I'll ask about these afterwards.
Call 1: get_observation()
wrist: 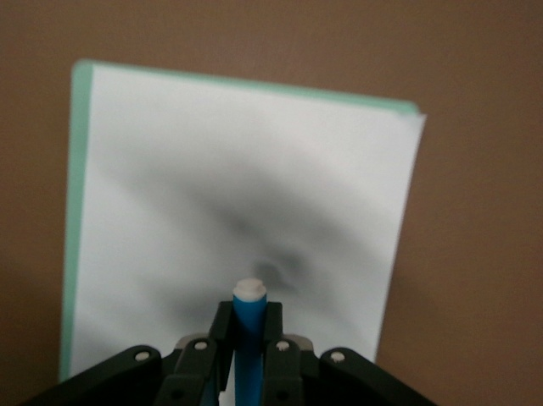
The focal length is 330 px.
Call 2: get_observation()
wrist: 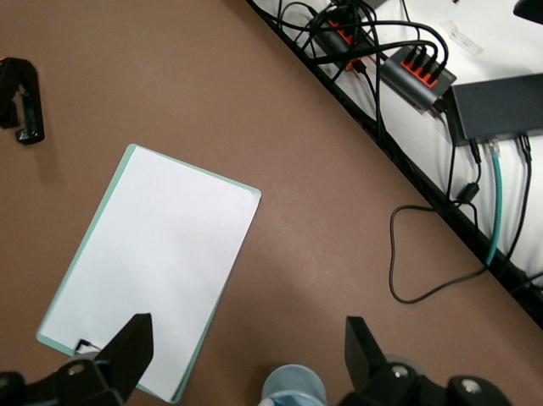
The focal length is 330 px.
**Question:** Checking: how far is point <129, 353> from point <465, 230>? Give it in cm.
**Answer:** 46.1

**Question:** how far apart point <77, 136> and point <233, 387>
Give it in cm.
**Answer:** 44.0

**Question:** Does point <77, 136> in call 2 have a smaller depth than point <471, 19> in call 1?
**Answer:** no

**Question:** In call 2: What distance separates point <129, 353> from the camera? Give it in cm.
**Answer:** 12.5

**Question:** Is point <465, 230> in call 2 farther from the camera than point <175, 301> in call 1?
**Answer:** yes

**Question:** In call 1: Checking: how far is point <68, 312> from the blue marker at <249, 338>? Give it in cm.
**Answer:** 15.6

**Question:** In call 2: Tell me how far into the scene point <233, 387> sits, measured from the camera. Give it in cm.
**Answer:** 42.4

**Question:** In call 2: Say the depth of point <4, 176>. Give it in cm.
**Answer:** 50.7

